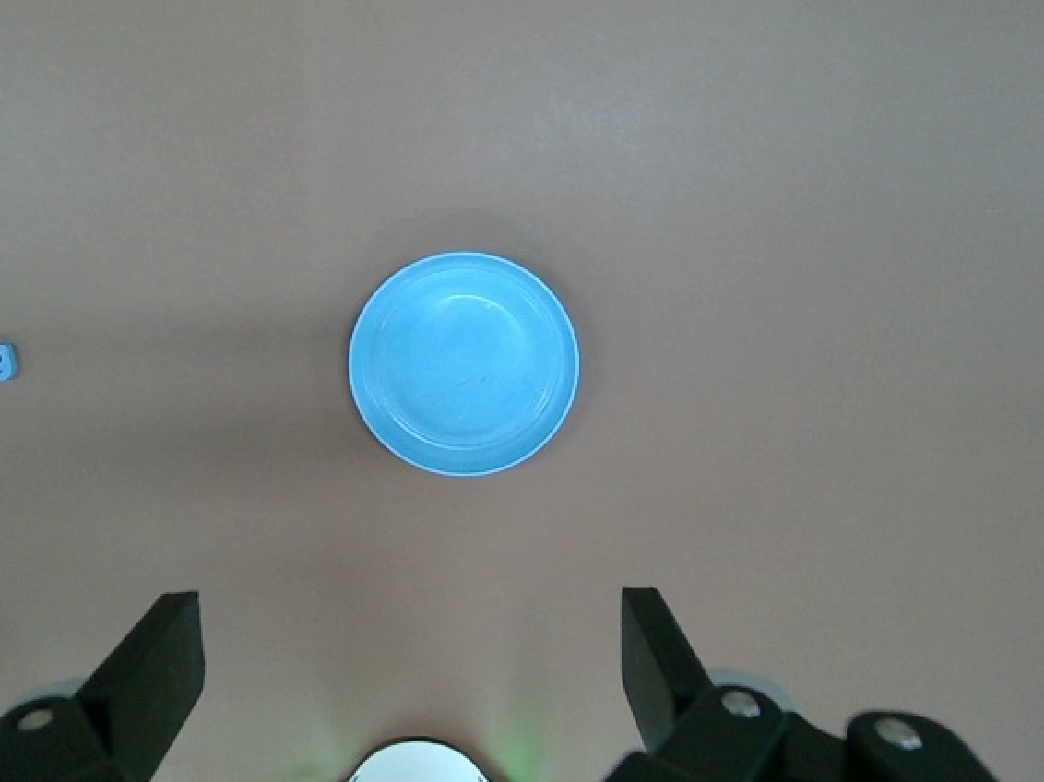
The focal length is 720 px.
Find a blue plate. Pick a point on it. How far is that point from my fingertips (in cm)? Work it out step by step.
Where the fingertips would meet: at (410, 602), depth ~ 16.4 cm
Blue plate: at (463, 362), depth ~ 63.5 cm
Ahead = object depth - fingertip depth = 63.5 - 16.4 = 47.1 cm
Right of the fingertips ~ 1.6 cm
Down from the fingertips ~ -4.2 cm
Distance = sqrt(ahead**2 + right**2 + down**2) = sqrt(47.1**2 + 1.6**2 + (-4.2)**2) = 47.3 cm
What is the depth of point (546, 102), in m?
0.596
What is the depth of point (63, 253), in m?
0.623
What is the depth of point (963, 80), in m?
0.589
